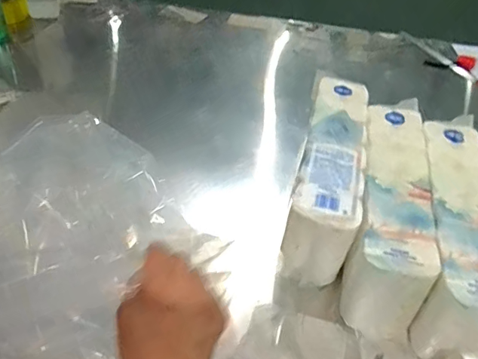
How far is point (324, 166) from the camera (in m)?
0.731
